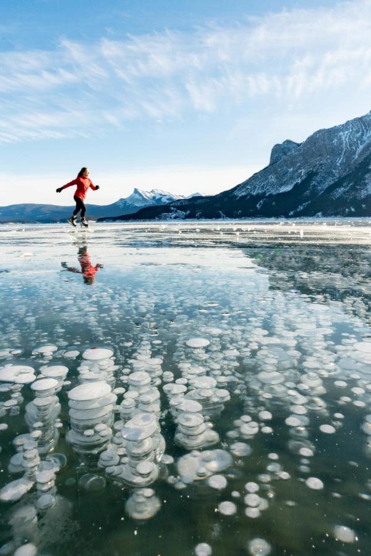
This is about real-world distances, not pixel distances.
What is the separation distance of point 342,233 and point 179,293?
38699mm

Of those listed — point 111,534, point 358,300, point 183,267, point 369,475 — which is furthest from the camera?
point 183,267

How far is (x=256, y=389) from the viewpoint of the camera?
159 inches

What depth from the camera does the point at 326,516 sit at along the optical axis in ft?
7.53

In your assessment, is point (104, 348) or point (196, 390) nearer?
point (196, 390)

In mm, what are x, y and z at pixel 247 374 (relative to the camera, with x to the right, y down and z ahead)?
(840, 1313, 4480)

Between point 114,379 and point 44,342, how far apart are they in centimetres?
205

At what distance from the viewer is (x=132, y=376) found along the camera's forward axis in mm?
4359

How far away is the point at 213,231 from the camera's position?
54.7m

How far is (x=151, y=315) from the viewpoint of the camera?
7.27 metres

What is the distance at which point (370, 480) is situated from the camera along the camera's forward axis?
2.61 meters

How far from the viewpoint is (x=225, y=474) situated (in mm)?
2695

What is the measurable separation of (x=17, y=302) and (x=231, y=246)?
62.2 feet

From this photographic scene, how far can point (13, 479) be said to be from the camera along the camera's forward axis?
8.66ft

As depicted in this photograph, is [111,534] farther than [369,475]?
No

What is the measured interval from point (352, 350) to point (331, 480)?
3.03 meters

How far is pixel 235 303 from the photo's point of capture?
8414 millimetres

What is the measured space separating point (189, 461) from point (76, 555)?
1105mm

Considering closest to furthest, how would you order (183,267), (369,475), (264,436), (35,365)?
1. (369,475)
2. (264,436)
3. (35,365)
4. (183,267)

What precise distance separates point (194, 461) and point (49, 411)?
5.71 feet

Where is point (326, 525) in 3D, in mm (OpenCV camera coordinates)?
(959, 1680, 2227)

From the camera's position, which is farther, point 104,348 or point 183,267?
point 183,267

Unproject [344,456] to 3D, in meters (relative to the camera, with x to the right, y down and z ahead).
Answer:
(1.39, 1.56, 2.86)
